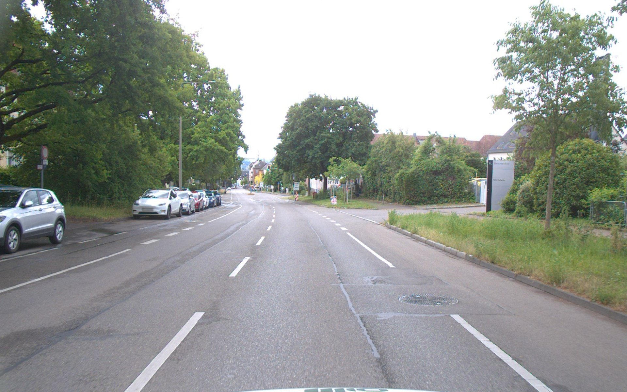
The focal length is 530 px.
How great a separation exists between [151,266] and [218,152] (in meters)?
46.4

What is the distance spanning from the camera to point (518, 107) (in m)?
13.6

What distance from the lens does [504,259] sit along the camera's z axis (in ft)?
36.5

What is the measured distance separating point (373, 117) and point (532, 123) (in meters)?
61.1

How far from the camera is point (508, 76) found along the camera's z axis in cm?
1299

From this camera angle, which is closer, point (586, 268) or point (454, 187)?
point (586, 268)

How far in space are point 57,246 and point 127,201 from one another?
56.9 ft

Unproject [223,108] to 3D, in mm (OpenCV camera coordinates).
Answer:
(-10434, -8780, 57862)

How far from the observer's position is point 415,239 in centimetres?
1778

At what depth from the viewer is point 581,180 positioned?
21.3 m

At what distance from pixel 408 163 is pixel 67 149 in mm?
31918

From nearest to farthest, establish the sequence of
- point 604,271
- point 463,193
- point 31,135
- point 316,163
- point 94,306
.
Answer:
point 94,306 < point 604,271 < point 31,135 < point 463,193 < point 316,163

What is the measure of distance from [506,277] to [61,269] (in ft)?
28.3

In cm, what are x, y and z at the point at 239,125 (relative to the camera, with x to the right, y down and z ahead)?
(-961, -785, 6445)

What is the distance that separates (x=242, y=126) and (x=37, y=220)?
51.7m

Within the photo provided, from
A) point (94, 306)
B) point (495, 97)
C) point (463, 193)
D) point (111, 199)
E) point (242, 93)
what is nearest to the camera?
point (94, 306)

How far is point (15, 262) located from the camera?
11.5m

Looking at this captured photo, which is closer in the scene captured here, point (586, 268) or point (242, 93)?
point (586, 268)

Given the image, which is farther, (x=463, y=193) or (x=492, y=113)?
(x=463, y=193)

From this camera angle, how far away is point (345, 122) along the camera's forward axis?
71041 mm

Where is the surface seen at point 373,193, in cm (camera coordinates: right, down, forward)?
(666, 7, 6412)

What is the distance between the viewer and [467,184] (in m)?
48.2

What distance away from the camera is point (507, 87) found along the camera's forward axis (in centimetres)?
1234
